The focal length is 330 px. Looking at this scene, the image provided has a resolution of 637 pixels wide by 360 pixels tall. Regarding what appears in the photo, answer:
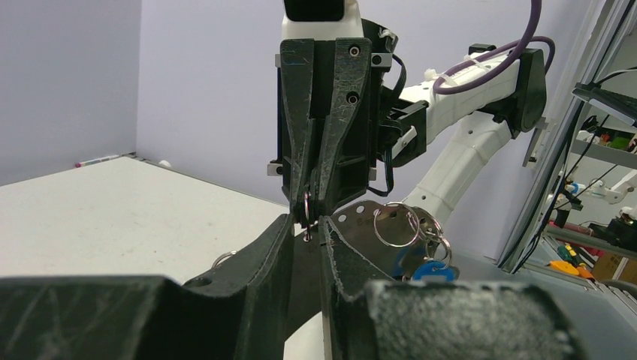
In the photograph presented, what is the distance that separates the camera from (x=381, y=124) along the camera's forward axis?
1.032 feet

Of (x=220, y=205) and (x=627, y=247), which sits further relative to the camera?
(x=627, y=247)

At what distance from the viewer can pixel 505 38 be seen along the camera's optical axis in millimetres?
656

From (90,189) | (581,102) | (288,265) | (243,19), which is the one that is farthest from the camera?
(243,19)

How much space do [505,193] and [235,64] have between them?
2.306ft

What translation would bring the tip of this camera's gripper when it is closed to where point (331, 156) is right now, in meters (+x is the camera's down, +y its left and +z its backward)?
(-0.031, -0.013, -0.021)

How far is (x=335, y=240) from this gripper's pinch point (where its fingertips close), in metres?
0.04

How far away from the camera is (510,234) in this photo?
720mm

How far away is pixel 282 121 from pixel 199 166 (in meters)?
0.74

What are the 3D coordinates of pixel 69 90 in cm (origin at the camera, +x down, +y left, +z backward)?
(-20.8, 54.9, -71.2)

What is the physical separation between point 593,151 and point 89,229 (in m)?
0.97

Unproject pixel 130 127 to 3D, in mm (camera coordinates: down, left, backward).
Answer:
(-160, 524, -907)

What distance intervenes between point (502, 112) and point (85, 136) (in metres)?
0.89

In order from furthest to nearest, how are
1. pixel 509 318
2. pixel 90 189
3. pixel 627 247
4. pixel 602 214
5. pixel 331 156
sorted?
pixel 602 214, pixel 627 247, pixel 90 189, pixel 331 156, pixel 509 318

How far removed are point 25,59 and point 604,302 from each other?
126.9cm

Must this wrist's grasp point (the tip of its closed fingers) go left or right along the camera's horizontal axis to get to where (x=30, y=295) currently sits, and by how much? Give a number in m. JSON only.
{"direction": "left", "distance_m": 0.024}

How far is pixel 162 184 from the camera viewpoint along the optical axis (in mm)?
760

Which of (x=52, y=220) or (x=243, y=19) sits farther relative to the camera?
(x=243, y=19)

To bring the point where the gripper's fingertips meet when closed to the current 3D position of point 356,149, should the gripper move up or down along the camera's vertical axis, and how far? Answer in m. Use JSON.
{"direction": "up", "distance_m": 0.040}

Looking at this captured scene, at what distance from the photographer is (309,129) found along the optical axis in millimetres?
183

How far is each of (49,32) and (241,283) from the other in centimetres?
83.2

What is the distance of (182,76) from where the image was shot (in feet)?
2.78

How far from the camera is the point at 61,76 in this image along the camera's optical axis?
2.255ft

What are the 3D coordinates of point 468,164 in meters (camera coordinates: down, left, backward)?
(-0.028, -0.216, -0.460)

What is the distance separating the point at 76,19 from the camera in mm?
680

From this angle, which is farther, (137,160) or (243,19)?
(137,160)

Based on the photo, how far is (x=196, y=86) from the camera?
2.766ft
